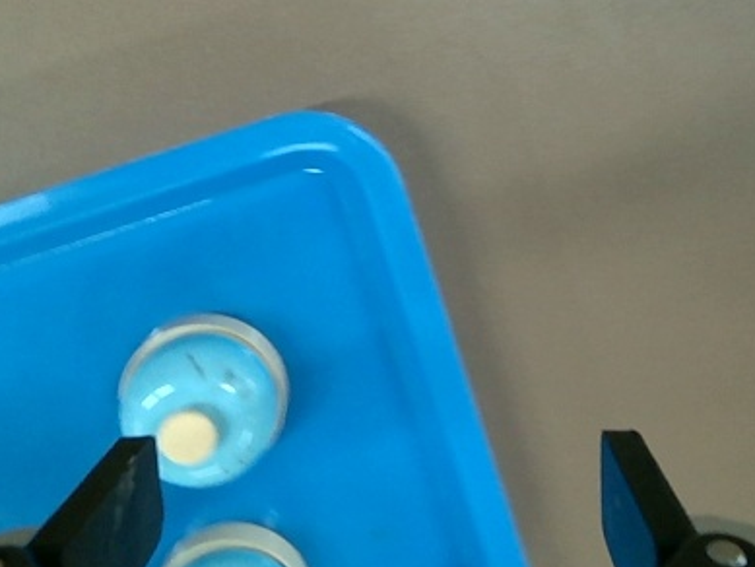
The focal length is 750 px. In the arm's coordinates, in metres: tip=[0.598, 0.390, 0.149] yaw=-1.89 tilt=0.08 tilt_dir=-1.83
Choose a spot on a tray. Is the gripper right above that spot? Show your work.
Tray: pixel (389, 268)
Going straight down, the gripper lands at: (372, 280)
Gap right in the image: about 0.006 m
Gap up in the image: about 0.009 m
Image right, in the arm's axes = (cos(yaw), sin(yaw)) = (cos(-1.89), sin(-1.89)) = (-0.314, -0.949)
Image up, in the arm's axes = (-sin(yaw), cos(yaw)) = (0.949, -0.314)
Move = gap right * image right + gap up * image up = 0.006 * (-0.314, -0.949) + 0.009 * (0.949, -0.314) = (0.007, -0.009) m
New position = tip + move = (0.598, 0.390) + (0.007, -0.009) = (0.605, 0.381) m
Length of the move = sqrt(0.007^2 + (-0.009)^2) = 0.011 m
Lined up (within 0.02 m)? 0.011 < 0.02, so yes
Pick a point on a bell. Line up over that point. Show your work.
Bell: pixel (202, 397)
Going straight down, the gripper lands at: (372, 280)
Gap right in the image: about -0.063 m
Gap up in the image: about -0.035 m
Image right, in the arm's axes = (cos(yaw), sin(yaw)) = (cos(-1.89), sin(-1.89)) = (-0.314, -0.949)
Image up, in the arm's axes = (-sin(yaw), cos(yaw)) = (0.949, -0.314)
Move = gap right * image right + gap up * image up = -0.063 * (-0.314, -0.949) + (-0.035) * (0.949, -0.314) = (-0.013, 0.071) m
New position = tip + move = (0.598, 0.390) + (-0.013, 0.071) = (0.585, 0.461) m
Length of the move = sqrt((-0.013)^2 + 0.071^2) = 0.072 m
Already lined up (within 0.02 m)? 0.072 >= 0.02, so no
